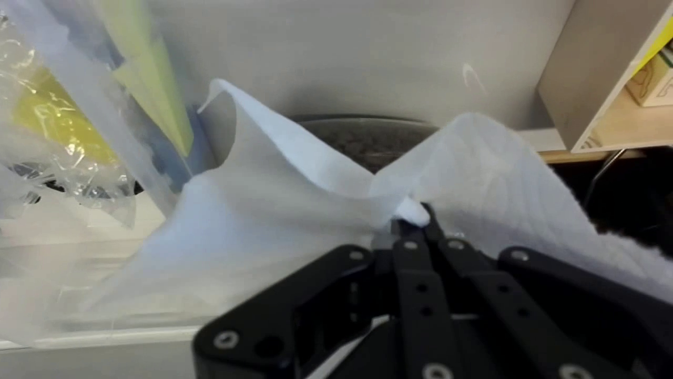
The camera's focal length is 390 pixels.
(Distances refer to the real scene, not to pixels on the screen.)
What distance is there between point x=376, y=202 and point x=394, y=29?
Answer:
about 13.1 cm
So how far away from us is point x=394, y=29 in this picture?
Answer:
about 23.2 cm
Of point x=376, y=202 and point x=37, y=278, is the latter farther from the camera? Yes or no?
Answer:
yes
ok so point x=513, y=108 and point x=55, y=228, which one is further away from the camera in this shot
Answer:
point x=55, y=228
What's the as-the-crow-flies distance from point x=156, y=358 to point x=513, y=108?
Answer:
about 38.9 cm
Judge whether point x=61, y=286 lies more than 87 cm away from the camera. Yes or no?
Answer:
no
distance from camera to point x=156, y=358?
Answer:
about 37.2 cm
